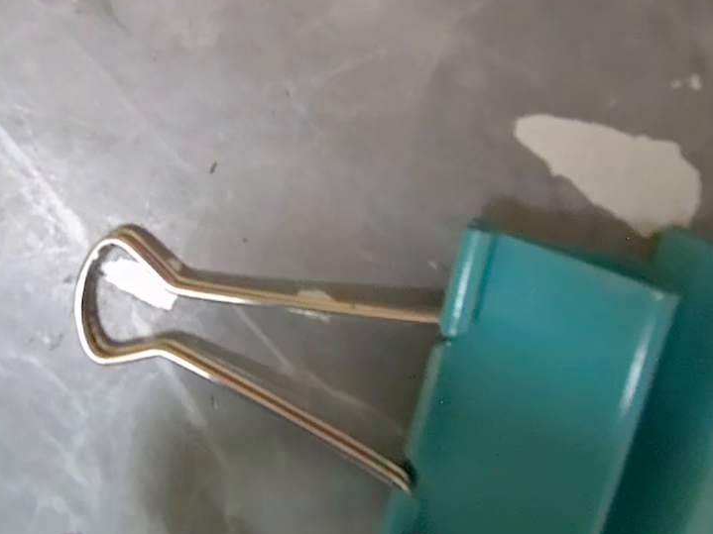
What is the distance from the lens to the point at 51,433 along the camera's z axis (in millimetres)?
110

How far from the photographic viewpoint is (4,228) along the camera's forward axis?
101mm

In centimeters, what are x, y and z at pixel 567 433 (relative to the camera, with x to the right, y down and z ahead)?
(2.5, 1.9, 9.4)

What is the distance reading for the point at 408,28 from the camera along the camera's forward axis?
9.6 cm

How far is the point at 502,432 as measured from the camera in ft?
0.319

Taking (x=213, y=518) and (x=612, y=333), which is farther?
(x=213, y=518)

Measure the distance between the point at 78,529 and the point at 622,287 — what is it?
93mm

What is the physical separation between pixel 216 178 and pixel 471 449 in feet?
0.167

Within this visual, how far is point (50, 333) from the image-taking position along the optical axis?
0.106 metres

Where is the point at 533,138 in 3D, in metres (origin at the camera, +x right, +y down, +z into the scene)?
(0.024, -0.018, 0.101)

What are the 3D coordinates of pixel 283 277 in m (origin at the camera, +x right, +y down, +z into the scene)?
(-0.012, 0.001, 0.105)

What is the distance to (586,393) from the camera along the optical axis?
9.3 cm

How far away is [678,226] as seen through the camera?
105mm

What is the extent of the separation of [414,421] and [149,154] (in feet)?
0.178

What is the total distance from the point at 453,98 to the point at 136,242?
52 millimetres

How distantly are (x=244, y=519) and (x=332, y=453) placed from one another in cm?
1.9

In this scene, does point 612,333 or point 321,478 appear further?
point 321,478

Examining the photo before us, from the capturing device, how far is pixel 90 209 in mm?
101

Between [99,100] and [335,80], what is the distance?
36 mm

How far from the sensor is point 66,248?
10.2cm
